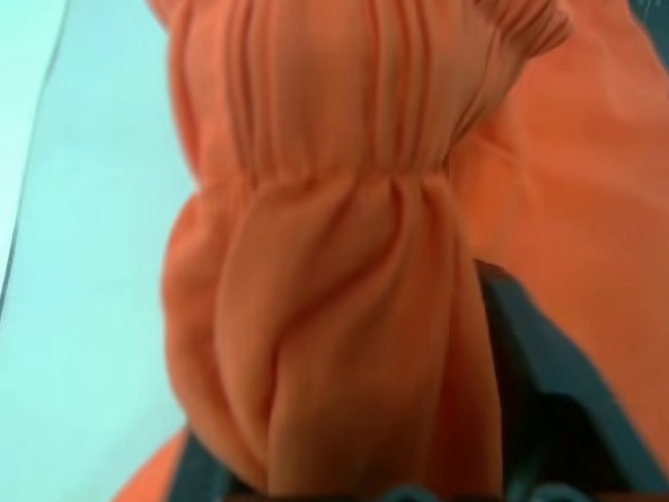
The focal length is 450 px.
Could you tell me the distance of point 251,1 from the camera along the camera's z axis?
0.198ft

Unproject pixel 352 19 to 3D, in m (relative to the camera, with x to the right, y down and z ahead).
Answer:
(0.002, -0.032, 0.060)

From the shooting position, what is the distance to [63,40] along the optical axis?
439 millimetres

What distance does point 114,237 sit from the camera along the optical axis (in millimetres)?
302

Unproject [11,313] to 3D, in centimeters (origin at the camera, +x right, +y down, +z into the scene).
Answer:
(-21.6, 4.2, 29.8)

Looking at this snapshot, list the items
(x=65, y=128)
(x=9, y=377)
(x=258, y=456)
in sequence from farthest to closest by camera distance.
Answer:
(x=65, y=128), (x=9, y=377), (x=258, y=456)

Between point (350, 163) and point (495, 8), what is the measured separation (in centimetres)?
3.4

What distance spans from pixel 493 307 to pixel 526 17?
4.7cm

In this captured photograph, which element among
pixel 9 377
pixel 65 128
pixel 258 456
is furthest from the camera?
pixel 65 128

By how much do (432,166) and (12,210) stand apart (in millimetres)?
382

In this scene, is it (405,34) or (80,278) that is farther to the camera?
(80,278)

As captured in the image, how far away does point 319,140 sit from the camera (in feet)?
0.203

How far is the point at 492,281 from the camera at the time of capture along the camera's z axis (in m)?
0.074

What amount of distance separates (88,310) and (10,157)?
18.8 centimetres

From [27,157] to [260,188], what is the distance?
0.396 meters

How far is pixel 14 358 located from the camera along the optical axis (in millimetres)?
281

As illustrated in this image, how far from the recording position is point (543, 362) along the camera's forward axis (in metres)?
0.065

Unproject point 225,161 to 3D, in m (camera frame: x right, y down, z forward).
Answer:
(-0.015, -0.012, 0.062)

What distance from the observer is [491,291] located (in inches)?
2.84

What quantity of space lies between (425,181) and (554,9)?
0.038 meters

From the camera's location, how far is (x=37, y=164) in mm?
359

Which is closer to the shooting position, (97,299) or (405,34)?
(405,34)

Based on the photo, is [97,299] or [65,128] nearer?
[97,299]
